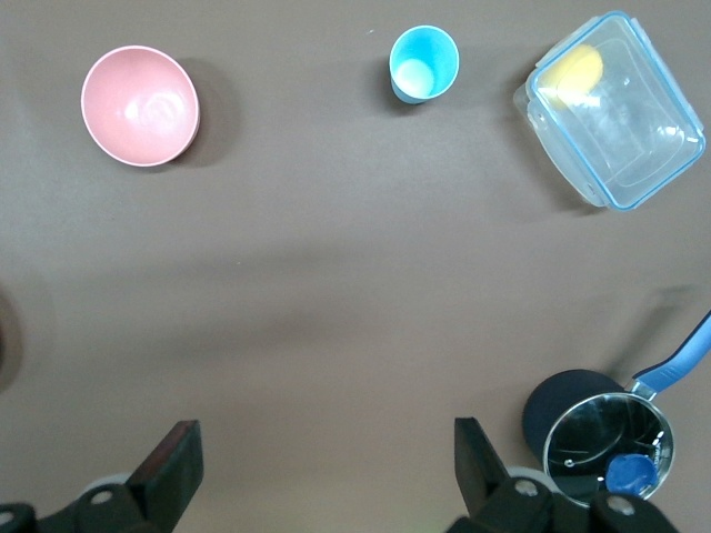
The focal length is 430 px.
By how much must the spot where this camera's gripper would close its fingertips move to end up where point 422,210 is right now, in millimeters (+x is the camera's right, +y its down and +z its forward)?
(97, -137, 414)

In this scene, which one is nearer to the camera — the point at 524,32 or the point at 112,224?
the point at 524,32

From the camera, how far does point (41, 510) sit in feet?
2.11

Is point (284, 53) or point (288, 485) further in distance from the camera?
point (288, 485)

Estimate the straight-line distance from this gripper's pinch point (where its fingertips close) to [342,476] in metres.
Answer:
0.54

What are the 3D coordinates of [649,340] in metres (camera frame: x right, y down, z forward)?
(0.419, 0.104, 0.612)

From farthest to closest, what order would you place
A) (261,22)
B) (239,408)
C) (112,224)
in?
(239,408)
(112,224)
(261,22)

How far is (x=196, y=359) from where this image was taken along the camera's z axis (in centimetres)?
60.8

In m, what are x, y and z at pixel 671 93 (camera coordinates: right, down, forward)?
(0.369, -0.206, 0.502)

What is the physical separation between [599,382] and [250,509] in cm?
54.0

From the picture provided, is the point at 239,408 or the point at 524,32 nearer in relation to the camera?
the point at 524,32

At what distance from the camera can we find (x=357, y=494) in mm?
649

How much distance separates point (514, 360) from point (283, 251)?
1.188 feet

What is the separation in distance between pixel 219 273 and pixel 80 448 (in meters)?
0.34

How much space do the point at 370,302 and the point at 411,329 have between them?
7.0 cm

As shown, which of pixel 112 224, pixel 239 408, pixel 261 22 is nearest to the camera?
pixel 261 22

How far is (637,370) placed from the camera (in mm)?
621

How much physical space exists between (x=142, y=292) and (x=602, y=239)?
638 mm

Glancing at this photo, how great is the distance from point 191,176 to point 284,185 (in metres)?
0.12

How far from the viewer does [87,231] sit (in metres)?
0.58

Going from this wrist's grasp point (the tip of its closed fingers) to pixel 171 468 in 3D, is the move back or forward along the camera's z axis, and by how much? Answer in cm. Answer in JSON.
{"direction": "back", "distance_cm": 3.9}

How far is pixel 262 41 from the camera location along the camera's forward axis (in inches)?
21.18

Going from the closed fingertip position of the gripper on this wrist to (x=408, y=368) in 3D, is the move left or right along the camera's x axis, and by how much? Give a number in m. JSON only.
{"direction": "right", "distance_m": 0.082}

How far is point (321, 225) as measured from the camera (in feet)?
1.90

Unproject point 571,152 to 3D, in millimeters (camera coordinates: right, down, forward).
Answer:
(247, -134, 494)

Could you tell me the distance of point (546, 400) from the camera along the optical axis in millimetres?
586

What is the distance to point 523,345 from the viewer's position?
61.2cm
